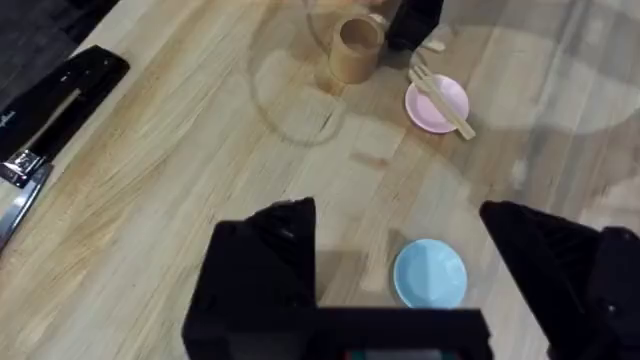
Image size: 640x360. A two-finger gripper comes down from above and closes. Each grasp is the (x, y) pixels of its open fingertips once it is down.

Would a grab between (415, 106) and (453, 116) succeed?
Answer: No

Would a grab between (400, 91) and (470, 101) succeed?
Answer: Yes

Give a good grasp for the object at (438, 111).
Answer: [[399, 102], [470, 106]]

